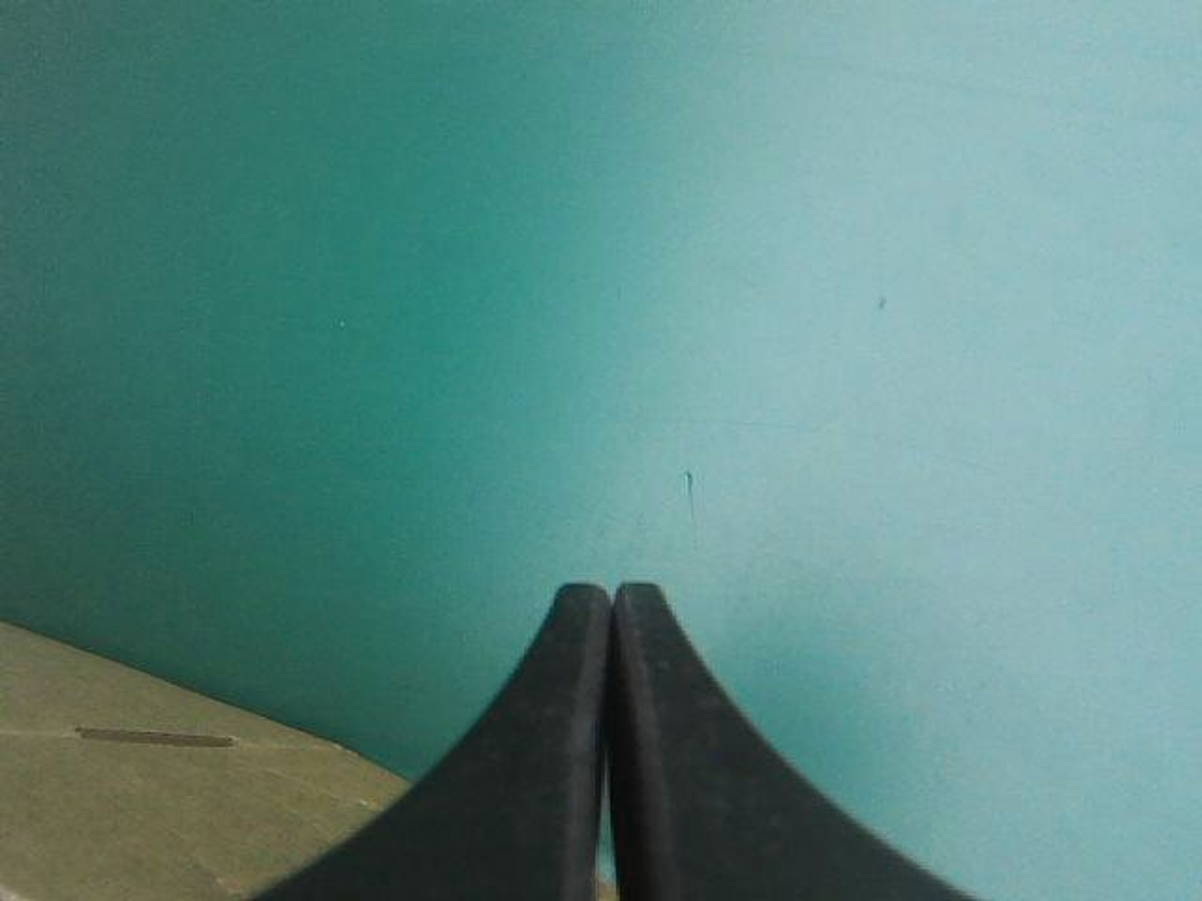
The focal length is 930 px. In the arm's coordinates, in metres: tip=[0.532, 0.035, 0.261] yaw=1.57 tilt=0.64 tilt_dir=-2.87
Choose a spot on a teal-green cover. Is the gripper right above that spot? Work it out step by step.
Teal-green cover: pixel (564, 284)
Going straight down, the gripper lands at: (710, 648)
Offset right in the picture ≈ -0.052 m
Offset up in the picture ≈ 0.130 m
Picture right, in the arm's axes = (cos(yaw), sin(yaw)) = (cos(1.57), sin(1.57)) = (0.001, 1.000)
Picture up, in the arm's axes = (-sin(yaw), cos(yaw)) = (-1.000, 0.001)
Move = offset right × picture right + offset up × picture up = -0.052 × (0.001, 1.000) + 0.130 × (-1.000, 0.001) = (-0.130, -0.052) m
Target = tip + move = (0.532, 0.035) + (-0.130, -0.052) = (0.402, -0.017) m
Length of the move = √((-0.130)² + (-0.052)²) = 0.140 m
Lined up (within 0.02 m)? 0.140 ≥ 0.02, so no
